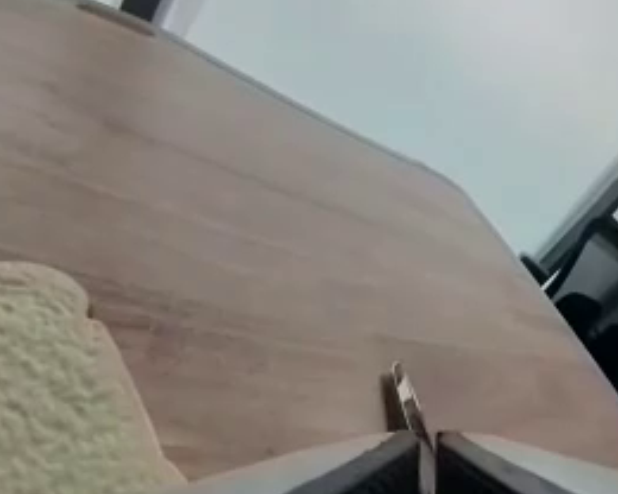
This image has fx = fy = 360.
Comparing pixel [616, 15] and pixel [588, 181], the more distant object is pixel [588, 181].
Taking depth into account, pixel [616, 15] and pixel [588, 181] are 681 mm apart.
Checking pixel [488, 103] against pixel [355, 404], the one with less depth is pixel [355, 404].
Of pixel [357, 10] and pixel [493, 176], the more distant from the viewpoint is pixel [493, 176].
The estimated distance from pixel [609, 248] to pixel [355, 404] is 1302 mm.
Pixel [609, 248] has a depth from the camera of 976 mm.
